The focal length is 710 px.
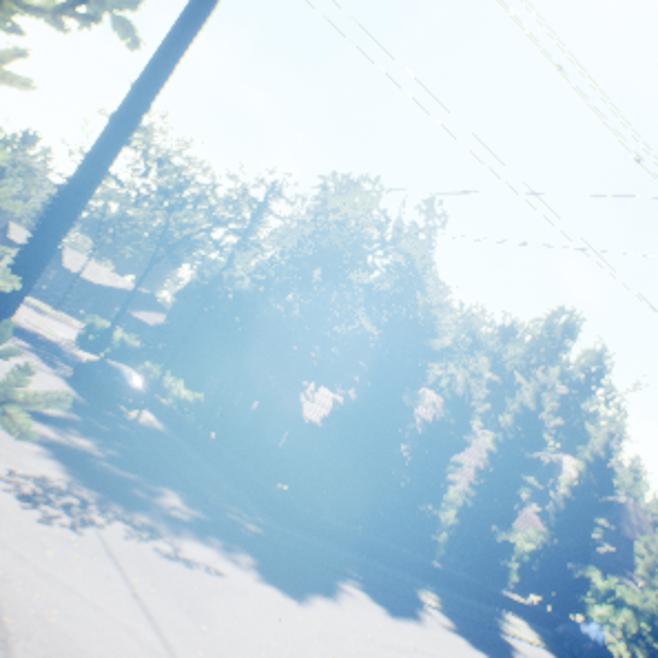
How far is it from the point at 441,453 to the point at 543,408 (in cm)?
623

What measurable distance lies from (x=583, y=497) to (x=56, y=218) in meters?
35.4

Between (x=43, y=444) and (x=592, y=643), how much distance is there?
22.7 metres

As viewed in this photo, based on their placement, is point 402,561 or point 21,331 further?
point 21,331

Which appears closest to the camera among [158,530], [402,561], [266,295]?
[158,530]

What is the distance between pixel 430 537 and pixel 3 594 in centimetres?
2166

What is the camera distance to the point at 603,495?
36881mm

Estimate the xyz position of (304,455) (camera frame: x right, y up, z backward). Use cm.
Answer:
(-78, -472, -2841)

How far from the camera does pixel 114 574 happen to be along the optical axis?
524 inches

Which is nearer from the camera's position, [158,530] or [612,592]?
[158,530]

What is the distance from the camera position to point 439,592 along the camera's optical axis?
28.4m

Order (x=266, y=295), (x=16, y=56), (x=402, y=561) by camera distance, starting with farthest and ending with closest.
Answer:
1. (x=266, y=295)
2. (x=402, y=561)
3. (x=16, y=56)

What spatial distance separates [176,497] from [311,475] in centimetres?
737

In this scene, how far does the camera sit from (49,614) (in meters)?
10.6

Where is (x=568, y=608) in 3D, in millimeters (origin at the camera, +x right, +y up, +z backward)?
(12073, -13634, -36059)

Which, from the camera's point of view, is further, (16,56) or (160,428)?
(160,428)

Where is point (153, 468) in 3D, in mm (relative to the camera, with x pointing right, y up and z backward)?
(-5504, -4334, -24107)

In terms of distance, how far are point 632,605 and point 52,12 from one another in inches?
2138

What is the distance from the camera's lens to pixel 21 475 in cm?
1611

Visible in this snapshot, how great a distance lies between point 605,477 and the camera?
36237mm

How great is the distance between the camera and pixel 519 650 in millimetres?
25946

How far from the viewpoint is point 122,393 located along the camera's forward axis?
104ft

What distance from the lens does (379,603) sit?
71.6 ft
